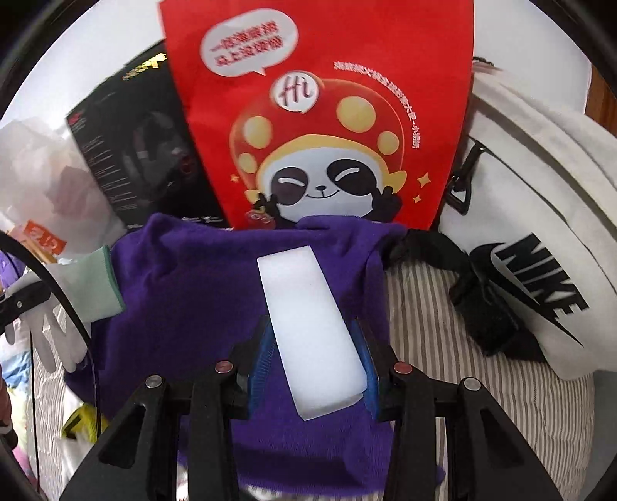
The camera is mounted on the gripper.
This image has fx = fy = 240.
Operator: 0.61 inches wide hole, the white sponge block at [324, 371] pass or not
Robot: No
